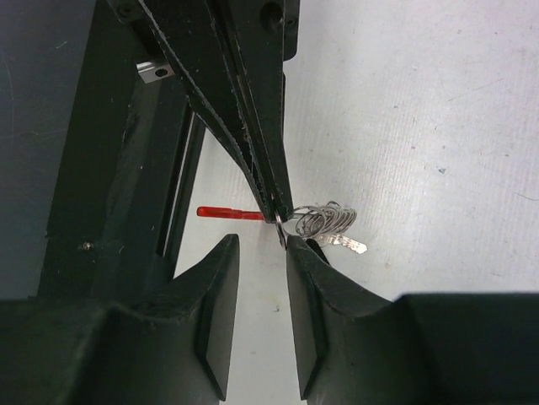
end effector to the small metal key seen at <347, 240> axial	8.2 centimetres
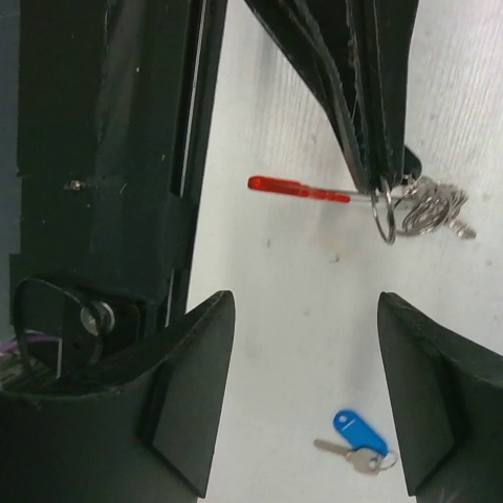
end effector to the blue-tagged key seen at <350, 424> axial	1.9 centimetres
